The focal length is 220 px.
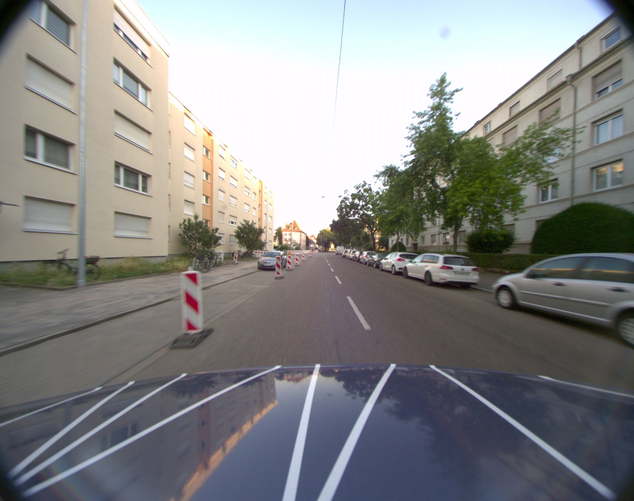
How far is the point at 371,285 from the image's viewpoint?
1023 centimetres

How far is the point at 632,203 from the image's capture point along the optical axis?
12729mm

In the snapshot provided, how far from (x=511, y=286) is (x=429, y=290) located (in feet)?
12.3

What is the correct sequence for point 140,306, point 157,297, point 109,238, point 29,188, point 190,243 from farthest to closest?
1. point 190,243
2. point 109,238
3. point 29,188
4. point 157,297
5. point 140,306

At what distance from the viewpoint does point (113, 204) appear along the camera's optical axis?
12.0m

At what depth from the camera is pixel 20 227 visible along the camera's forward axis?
8.48 m

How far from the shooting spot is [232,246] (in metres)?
31.8

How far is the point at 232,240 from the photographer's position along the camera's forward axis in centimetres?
3199

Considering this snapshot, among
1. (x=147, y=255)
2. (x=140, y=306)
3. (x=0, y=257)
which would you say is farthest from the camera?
(x=147, y=255)

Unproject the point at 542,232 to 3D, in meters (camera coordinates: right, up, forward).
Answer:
(11.90, 1.08, 11.82)

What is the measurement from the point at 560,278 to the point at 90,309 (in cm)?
1115

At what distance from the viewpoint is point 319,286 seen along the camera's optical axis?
1049 cm

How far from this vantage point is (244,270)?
17.1 m

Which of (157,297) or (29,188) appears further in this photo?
(29,188)

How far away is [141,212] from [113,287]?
680 centimetres

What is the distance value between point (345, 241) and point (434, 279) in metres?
59.3

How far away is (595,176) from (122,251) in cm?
2986

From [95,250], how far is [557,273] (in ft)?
57.5

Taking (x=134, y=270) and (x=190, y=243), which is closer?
(x=134, y=270)

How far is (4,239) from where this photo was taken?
8.10m

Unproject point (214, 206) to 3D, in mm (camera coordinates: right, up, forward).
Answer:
(-12481, 5568, 26806)

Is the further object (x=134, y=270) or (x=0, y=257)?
(x=134, y=270)

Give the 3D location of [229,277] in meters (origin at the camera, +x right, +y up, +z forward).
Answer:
(-5.10, -1.40, 12.80)
